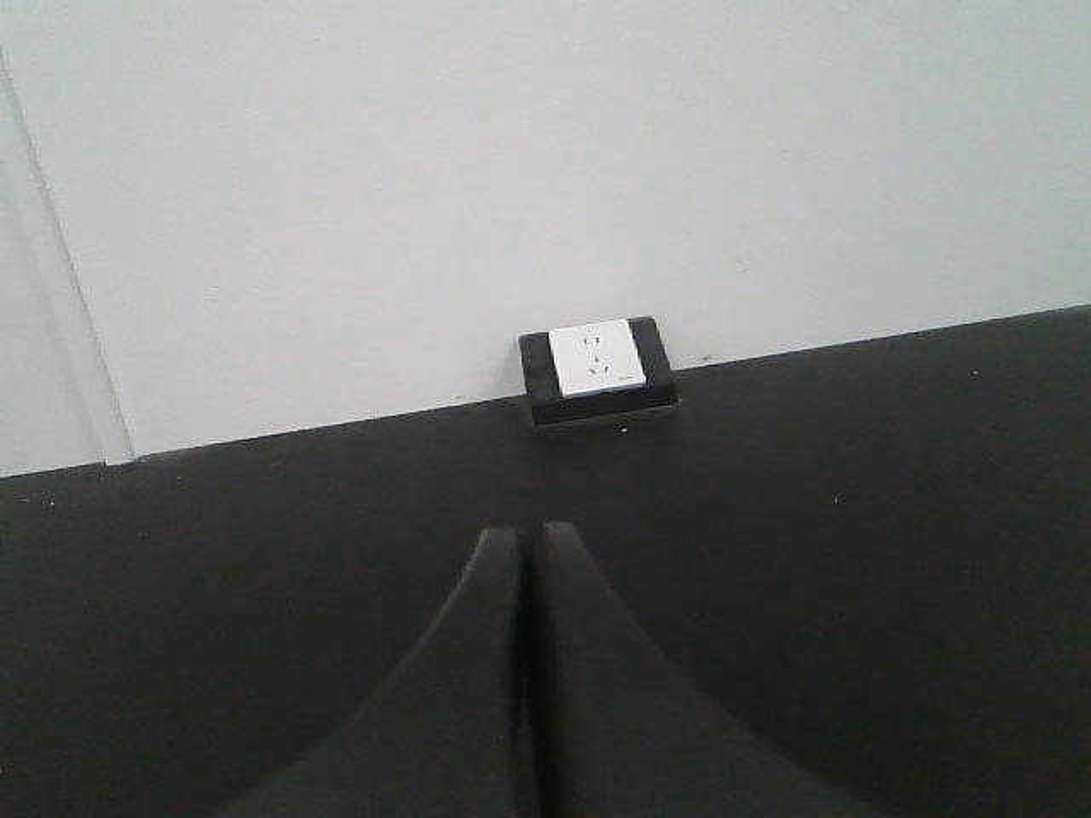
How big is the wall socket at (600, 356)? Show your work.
Physical size ≈ 8.5 cm
Endpoints: (554, 364), (637, 351)
Apparent size = √((637 − 554)² + (364 − 351)²) = 84 px
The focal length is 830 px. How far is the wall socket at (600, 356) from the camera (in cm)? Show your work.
Distance = focal length × physical size / apparent size = 830 × 8.5 / 84 = 84.0 cm
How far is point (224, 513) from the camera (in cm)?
73.5
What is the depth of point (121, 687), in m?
0.535
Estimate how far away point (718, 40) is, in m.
0.794
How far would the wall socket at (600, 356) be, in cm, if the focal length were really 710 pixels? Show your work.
Distance = focal length × physical size / apparent size = 710 × 8.5 / 84 = 71.8 cm
